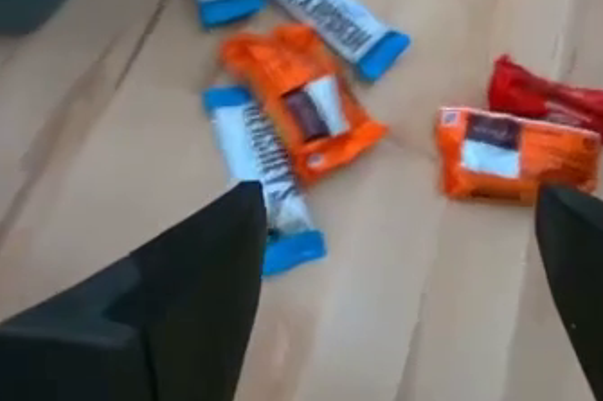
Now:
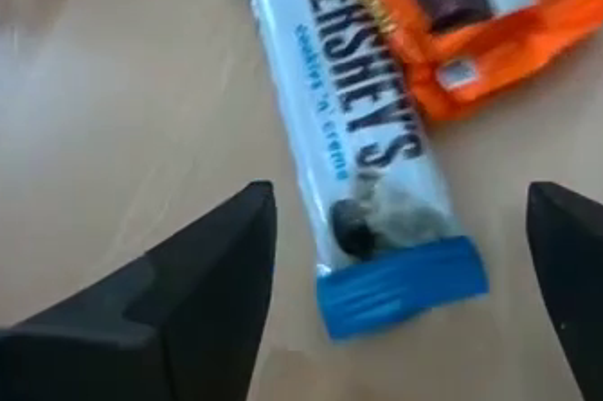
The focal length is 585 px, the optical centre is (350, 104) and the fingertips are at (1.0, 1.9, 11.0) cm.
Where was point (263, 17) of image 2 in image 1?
[221, 128]
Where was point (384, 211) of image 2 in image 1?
[283, 220]
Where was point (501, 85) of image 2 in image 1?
[334, 165]
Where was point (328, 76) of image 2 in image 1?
[256, 159]
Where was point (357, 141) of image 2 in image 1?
[270, 189]
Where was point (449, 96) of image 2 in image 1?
[311, 170]
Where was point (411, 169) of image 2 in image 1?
[294, 202]
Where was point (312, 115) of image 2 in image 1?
[249, 176]
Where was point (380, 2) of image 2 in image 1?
[281, 127]
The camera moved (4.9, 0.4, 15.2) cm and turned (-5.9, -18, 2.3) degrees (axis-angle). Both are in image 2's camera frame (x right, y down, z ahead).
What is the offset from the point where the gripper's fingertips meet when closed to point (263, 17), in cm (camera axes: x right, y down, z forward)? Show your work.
Match in image 1: (221, 128)
Lens distortion: small
Without the rotation = (221, 128) rotated by (5.9, 18, -2.3) degrees = (407, 69)
Shift in x = 407 - 263 = 144 px
Pixels from centre = 407 - 350 = 57 px
Depth = (focal length * move right - pixels from centre * move ahead) / shift = (585 * 4.9 - 57 * 15.2) / 144 = (2866.5 - 866.4) / 144 = 2000.1 / 144 = 13.9 cm
Right of the camera = (x - centre x) * depth / focal length = (263 - 350) * 13.9 / 585 = -2.1 cm
Down from the camera = (y - centre y) * depth / focal length = (17 - 104) * 13.9 / 585 = -2.1 cm
From the fingertips = (right, down, depth) - fingertips = (-2.1, -2.1, 13.9) - (1.0, 1.9, 11.0) = (-3.1, -4.0, 2.9) cm
Would the fingertips close on that exact spot? no
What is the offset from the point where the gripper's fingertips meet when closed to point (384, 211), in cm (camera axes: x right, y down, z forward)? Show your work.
Match in image 1: (283, 220)
Lens distortion: small
Without the rotation = (283, 220) rotated by (5.9, 18, -2.3) degrees = (472, 158)
Shift in x = 472 - 384 = 88 px
Pixels from centre = 472 - 350 = 122 px
Depth = (focal length * move right - pixels from centre * move ahead) / shift = (585 * 4.9 - 122 * 15.2) / 88 = (2866.5 - 1854.4) / 88 = 1012.1 / 88 = 11.5 cm
Right of the camera = (x - centre x) * depth / focal length = (384 - 350) * 11.5 / 585 = 0.7 cm
Down from the camera = (y - centre y) * depth / focal length = (211 - 104) * 11.5 / 585 = 2.1 cm
From the fingertips = (right, down, depth) - fingertips = (0.7, 2.1, 11.5) - (1.0, 1.9, 11.0) = (-0.3, 0.2, 0.5) cm
Would the fingertips close on that exact spot? maybe
